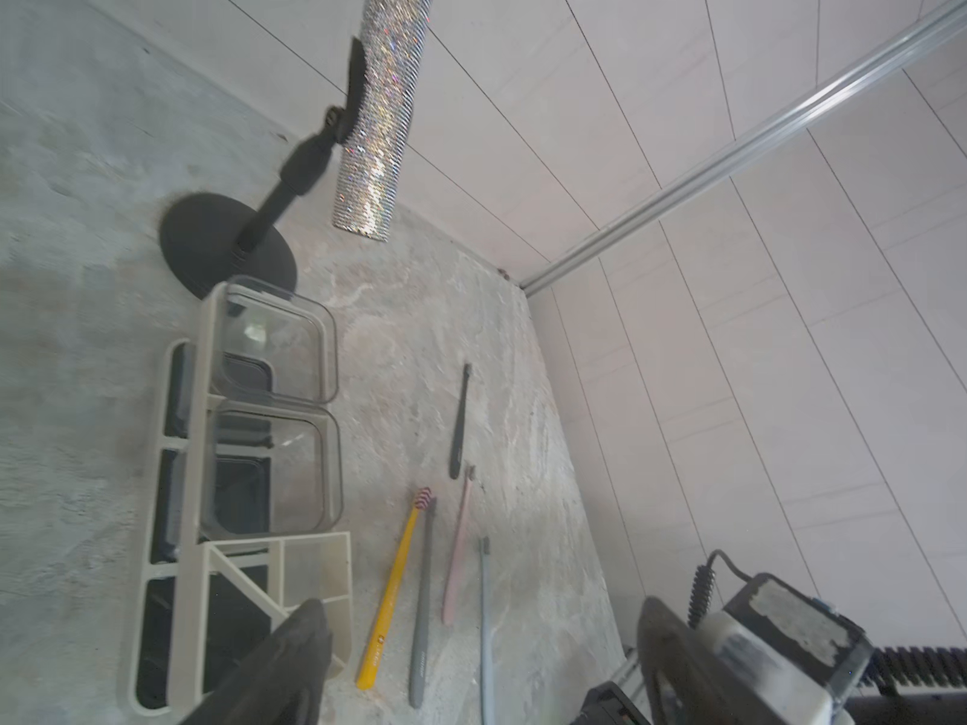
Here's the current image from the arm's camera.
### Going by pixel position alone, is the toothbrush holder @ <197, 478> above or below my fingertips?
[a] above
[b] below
[a]

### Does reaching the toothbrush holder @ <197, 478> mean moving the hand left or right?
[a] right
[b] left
[b]

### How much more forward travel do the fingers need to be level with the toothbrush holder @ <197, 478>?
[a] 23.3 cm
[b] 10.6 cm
[b]

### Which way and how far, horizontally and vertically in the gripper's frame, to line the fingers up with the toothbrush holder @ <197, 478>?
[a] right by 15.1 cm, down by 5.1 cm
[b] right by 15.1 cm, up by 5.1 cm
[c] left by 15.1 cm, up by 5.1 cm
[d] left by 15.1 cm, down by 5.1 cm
[d]

